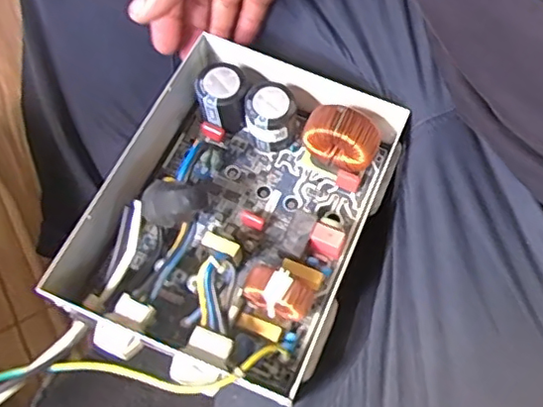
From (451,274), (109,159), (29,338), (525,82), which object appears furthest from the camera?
(29,338)

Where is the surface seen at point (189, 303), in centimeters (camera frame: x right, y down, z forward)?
(-5.2, 6.4, 38.3)

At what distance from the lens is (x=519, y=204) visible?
13.81 inches

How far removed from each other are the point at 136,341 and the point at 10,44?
0.424 m

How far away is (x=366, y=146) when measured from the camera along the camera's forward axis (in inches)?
14.78

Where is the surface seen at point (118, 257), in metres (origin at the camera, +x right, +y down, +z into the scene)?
(-0.094, 0.034, 0.375)

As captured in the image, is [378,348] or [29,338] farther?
[29,338]

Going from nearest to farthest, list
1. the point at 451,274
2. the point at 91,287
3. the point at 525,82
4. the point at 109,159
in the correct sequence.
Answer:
1. the point at 525,82
2. the point at 451,274
3. the point at 91,287
4. the point at 109,159

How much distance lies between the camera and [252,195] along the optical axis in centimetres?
41.3

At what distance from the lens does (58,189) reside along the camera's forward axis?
1.789ft

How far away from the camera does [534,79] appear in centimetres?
29.0

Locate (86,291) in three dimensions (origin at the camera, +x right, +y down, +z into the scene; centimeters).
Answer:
(-11.8, 5.7, 39.3)

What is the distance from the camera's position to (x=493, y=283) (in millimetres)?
341

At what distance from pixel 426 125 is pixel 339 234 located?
0.093m

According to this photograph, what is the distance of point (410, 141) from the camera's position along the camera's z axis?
1.243 ft

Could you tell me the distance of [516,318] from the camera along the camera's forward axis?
1.102ft

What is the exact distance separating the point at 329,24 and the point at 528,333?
24.8 cm

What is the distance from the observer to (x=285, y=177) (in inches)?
16.45

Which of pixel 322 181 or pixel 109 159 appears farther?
pixel 109 159

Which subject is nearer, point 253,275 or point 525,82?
point 525,82

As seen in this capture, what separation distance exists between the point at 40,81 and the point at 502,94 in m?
0.356

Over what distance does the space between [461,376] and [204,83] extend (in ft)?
0.818

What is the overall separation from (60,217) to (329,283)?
0.917 feet
